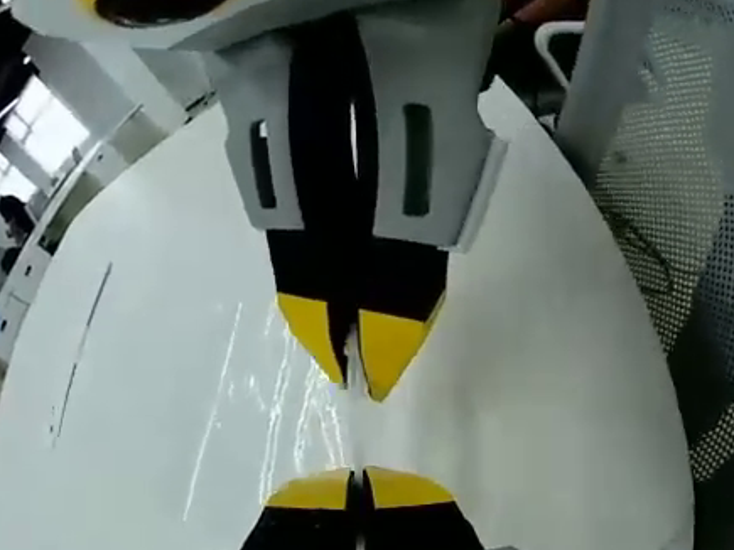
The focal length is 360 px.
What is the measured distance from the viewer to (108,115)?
10.733 feet

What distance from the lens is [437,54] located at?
0.222ft

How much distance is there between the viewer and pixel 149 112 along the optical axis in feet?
10.917

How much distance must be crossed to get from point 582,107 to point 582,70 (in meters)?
0.029

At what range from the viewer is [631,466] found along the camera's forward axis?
0.111 metres

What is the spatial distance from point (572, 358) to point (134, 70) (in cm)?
478.0

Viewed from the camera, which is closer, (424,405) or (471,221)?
(471,221)

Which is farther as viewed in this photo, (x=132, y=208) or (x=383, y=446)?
(x=132, y=208)

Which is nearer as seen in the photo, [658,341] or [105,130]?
[658,341]

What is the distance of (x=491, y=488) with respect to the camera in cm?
13.4

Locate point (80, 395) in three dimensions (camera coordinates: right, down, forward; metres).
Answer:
(-0.349, 0.139, 0.311)

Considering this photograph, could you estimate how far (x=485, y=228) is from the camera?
0.219 m

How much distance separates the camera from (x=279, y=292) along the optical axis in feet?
0.407

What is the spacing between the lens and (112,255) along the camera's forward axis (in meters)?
0.485

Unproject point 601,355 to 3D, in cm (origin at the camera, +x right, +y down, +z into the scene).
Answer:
(11.7, 3.7, 14.7)

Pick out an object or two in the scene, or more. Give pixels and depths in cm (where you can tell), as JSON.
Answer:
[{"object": "clear resealable bag", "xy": [262, 404]}, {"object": "grey mesh chair", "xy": [723, 252]}, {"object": "white table", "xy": [140, 319], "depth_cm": 32.8}]

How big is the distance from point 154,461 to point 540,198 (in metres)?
0.342

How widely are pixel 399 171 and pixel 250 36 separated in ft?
0.185
